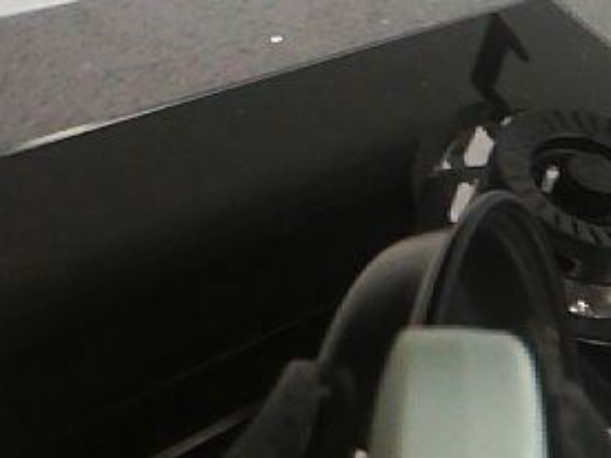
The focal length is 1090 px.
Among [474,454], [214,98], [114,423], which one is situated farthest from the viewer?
[214,98]

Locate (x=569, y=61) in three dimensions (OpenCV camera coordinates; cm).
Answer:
(17.5, -11.1, 70.5)

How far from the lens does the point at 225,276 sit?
1.709ft

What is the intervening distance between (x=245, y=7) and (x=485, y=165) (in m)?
0.212

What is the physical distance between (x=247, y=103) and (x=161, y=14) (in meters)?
0.094

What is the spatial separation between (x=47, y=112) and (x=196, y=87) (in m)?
0.083

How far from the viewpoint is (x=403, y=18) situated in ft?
2.335

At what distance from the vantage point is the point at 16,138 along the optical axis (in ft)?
1.877

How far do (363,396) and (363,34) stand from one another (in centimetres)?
55.3

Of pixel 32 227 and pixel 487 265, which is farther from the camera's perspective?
pixel 32 227

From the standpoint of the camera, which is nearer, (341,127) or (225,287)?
(225,287)

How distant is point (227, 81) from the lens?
63.5 cm

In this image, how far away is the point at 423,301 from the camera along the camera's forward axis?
168 millimetres

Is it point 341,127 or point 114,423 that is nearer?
point 114,423

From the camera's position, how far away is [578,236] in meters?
0.516

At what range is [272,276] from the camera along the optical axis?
526mm

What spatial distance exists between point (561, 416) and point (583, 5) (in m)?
0.706

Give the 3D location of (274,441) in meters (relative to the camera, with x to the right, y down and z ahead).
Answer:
(-0.003, 0.020, 0.103)

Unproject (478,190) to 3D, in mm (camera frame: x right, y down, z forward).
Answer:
(89, -20, 554)

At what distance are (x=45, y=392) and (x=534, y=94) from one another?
14.11 inches

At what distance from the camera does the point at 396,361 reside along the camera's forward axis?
0.351ft

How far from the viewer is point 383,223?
1.858 ft

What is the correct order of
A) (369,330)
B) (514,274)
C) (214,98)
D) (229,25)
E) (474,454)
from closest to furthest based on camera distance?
1. (474,454)
2. (369,330)
3. (514,274)
4. (214,98)
5. (229,25)
